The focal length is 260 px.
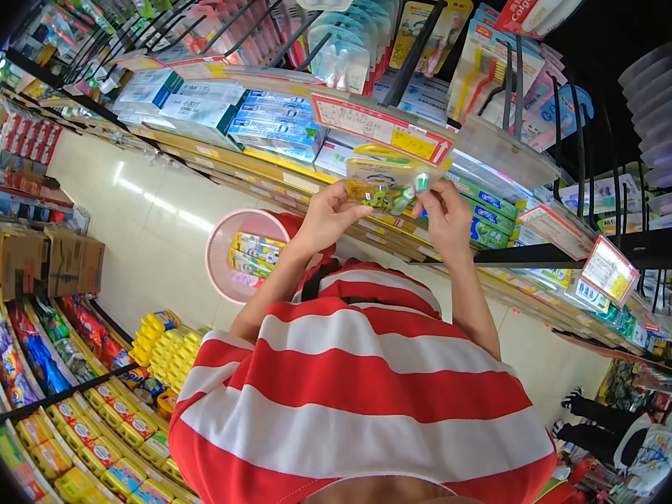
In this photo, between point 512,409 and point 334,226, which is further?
point 334,226

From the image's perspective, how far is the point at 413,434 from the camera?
0.493 feet

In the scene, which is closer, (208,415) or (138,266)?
(208,415)

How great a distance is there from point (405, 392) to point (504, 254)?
1.403 feet

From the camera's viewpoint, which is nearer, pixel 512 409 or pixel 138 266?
pixel 512 409

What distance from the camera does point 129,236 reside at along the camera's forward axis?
1536 mm

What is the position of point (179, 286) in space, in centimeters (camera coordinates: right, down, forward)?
(-123.7, 27.3, 176.1)

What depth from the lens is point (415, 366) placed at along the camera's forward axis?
0.739 feet

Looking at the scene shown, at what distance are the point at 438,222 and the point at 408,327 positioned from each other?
0.130m

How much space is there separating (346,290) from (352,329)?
15.9cm

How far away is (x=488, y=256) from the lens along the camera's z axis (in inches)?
19.77

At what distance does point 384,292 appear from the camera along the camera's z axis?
1.318 ft

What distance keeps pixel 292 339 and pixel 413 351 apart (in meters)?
0.126

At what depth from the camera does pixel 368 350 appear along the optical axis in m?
0.225

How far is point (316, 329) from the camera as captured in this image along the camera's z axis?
255mm

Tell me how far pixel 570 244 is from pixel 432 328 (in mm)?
190

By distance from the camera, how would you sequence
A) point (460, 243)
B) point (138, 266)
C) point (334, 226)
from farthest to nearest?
1. point (138, 266)
2. point (334, 226)
3. point (460, 243)

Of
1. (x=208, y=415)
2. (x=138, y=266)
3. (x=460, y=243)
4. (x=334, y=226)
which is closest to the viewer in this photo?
(x=208, y=415)

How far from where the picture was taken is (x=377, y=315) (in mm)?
307

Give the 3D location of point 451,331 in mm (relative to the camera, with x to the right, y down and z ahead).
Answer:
(143, 99, 289)

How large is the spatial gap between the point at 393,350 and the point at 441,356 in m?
0.053

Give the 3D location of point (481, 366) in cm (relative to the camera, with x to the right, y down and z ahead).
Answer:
(16.0, 12.7, 23.1)

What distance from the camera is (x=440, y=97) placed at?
445 mm
